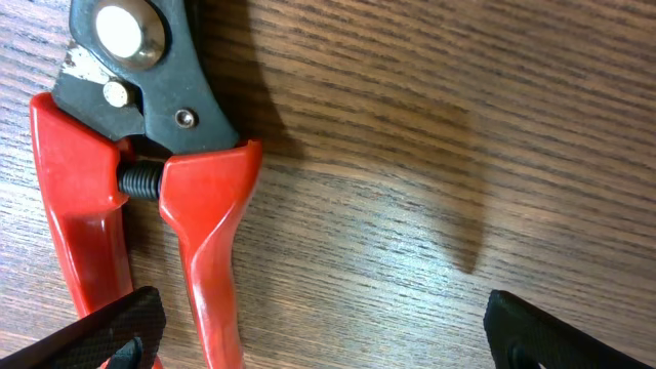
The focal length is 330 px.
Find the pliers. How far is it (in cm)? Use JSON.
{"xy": [133, 92], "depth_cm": 7.1}
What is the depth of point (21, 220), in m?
0.101
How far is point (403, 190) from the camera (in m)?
0.092
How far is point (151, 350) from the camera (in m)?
0.089
